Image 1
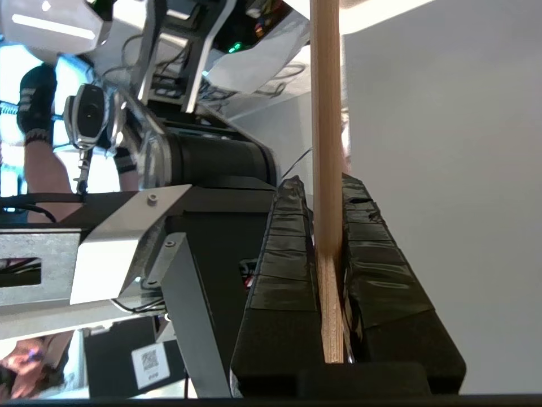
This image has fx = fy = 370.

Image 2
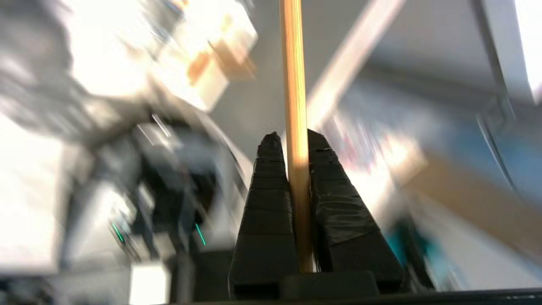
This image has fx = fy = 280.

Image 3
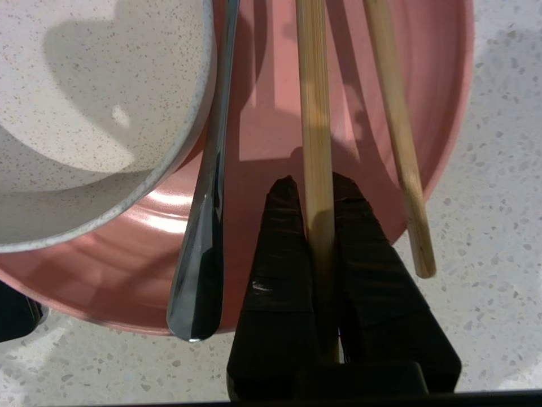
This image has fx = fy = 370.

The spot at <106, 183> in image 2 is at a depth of 77.3 centimeters.
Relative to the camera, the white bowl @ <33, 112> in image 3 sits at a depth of 14.4 centimeters.
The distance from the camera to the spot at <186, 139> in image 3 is 10.3 centimeters.
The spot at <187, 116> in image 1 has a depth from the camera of 68.2 centimeters.
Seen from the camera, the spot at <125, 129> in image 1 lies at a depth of 64.3 centimeters.
